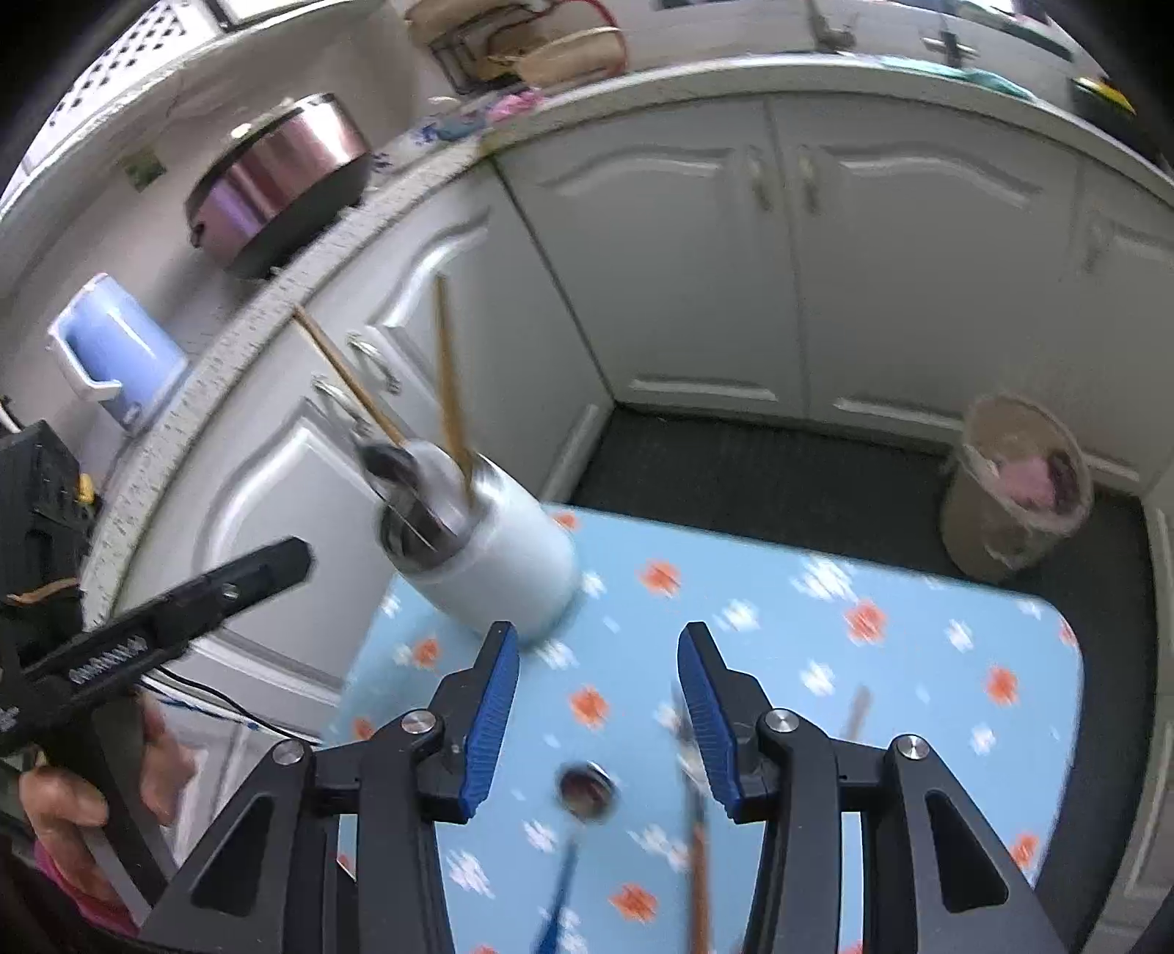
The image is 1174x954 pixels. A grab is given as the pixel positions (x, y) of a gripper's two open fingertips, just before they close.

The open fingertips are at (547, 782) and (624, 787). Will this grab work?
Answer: Yes

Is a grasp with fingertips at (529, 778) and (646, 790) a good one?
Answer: Yes

